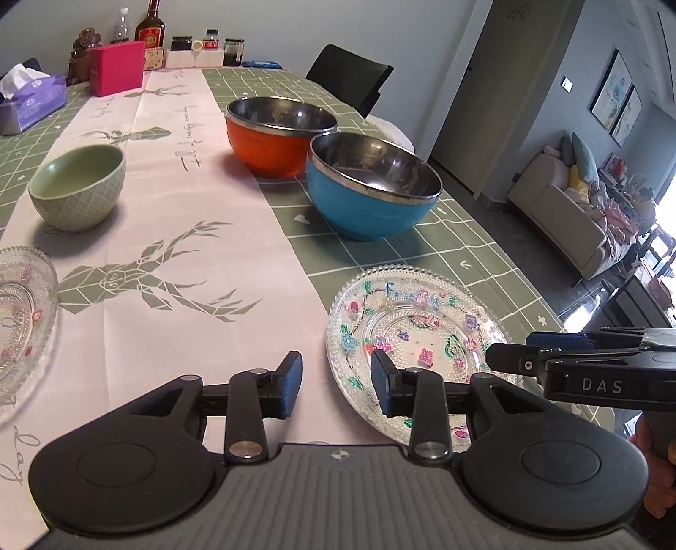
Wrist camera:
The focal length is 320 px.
From where this photo was taken, how far away is point (176,430)?
=> approx. 2.4in
Tell me how far into the scene point (165,319) sits, measured from the camera.
=> approx. 7.2in
distance from camera to point (512,233)?
=> approx. 85.3in
Could you check which is nearer to the camera, point (311,319) or point (225,496)?
=> point (225,496)
